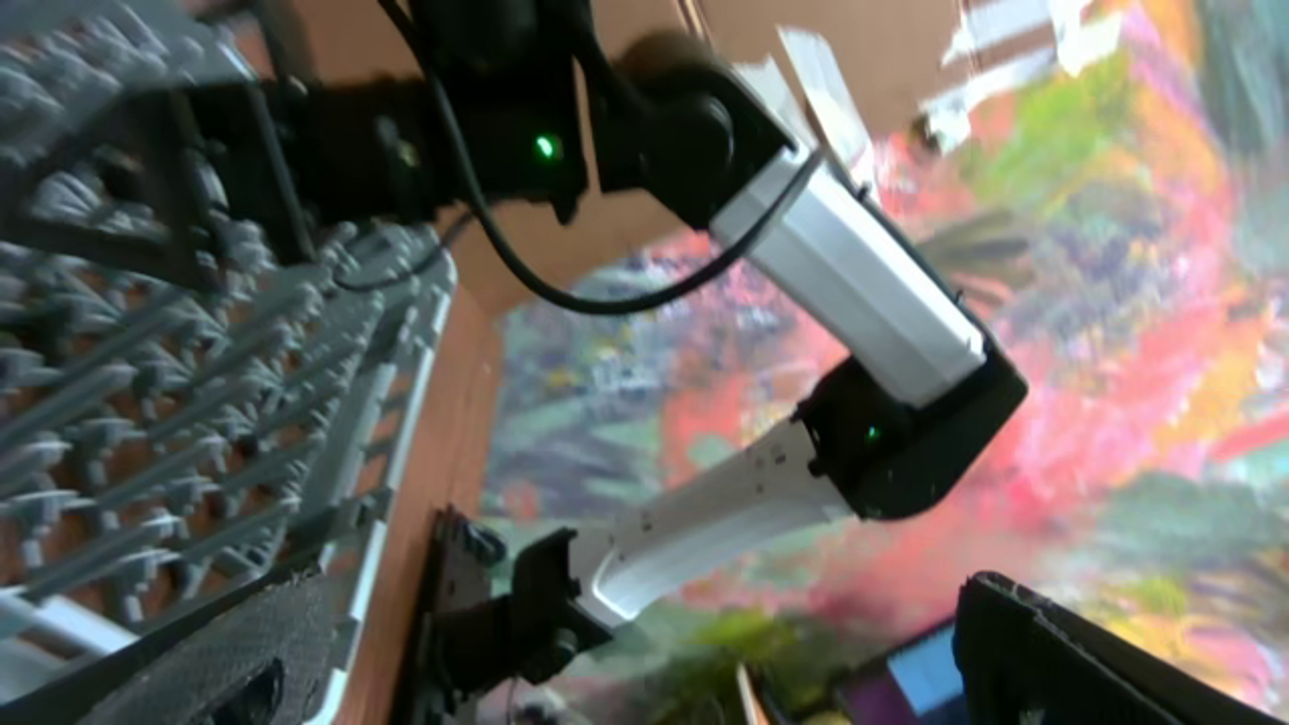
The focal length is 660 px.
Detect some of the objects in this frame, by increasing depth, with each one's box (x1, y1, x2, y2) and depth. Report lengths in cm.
- gray dish rack: [0, 0, 457, 723], 37.9 cm
- colorful tapestry: [483, 0, 1289, 723], 100.5 cm

